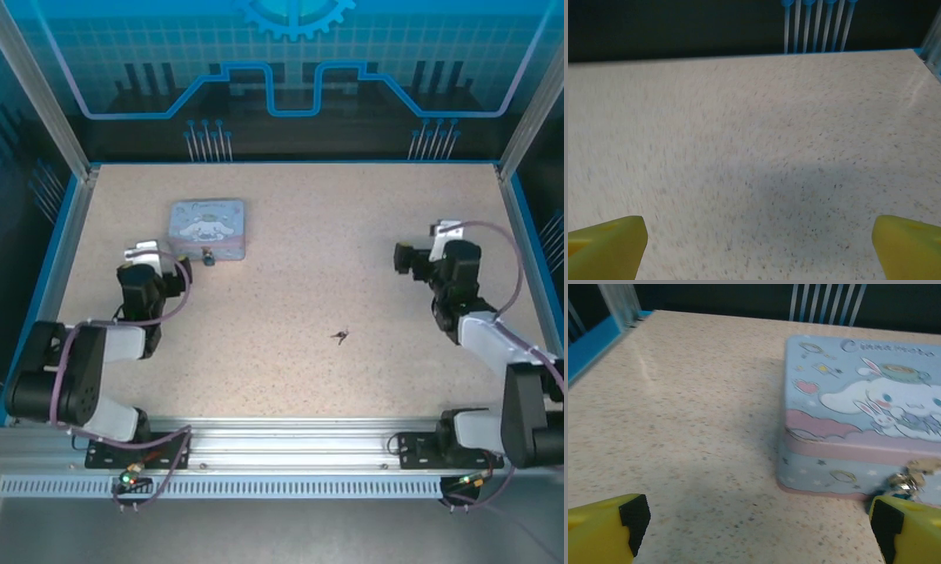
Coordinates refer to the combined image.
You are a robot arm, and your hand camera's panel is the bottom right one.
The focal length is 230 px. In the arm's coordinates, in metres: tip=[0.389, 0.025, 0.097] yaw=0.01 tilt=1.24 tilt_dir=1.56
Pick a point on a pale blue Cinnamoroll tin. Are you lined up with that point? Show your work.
Pale blue Cinnamoroll tin: at (860, 424)
Spot straight below the gripper: (751, 559)
Offset right in the image ≈ 0.065 m
Offset up in the image ≈ 0.058 m
Image right, in the arm's axes = (cos(yaw), sin(yaw)) = (cos(0.01), sin(0.01)) = (1.000, 0.010)
Image up, in the arm's axes = (-sin(yaw), cos(yaw)) = (-0.010, 1.000)
Move = offset right × image right + offset up × image up = 0.065 × (1.000, 0.010) + 0.058 × (-0.010, 1.000) = (0.064, 0.059) m
New position = tip + move = (0.389, 0.025) + (0.064, 0.059) = (0.453, 0.084) m
Length of the move = √(0.064² + 0.059²) = 0.087 m
Lined up (within 0.02 m)? 0.087 ≥ 0.02, so no
